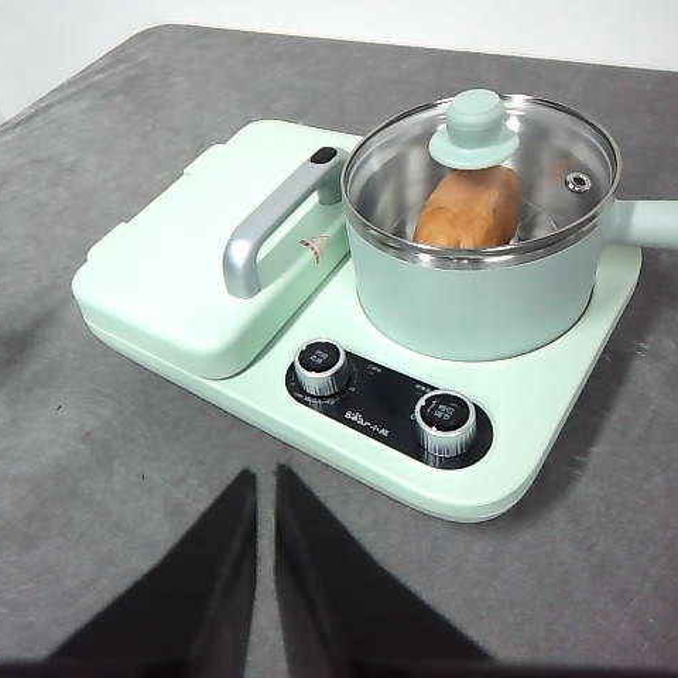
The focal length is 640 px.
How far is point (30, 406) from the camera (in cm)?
52.8
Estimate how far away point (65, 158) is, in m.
0.799
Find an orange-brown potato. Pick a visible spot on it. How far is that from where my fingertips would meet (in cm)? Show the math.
Where the fingertips would meet: at (267, 490), depth ≈ 12.3 cm
Orange-brown potato: at (472, 211), depth ≈ 36.9 cm
Forward = object depth − fingertip depth = 36.9 − 12.3 = 24.6 cm
Right of the fingertips ≈ 12.0 cm
Down from the fingertips ≈ -10.3 cm
Straight-line distance = √(forward² + right² + down²) = √(24.6² + 12.0² + (-10.3)²) = 29.2 cm
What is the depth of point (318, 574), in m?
0.082
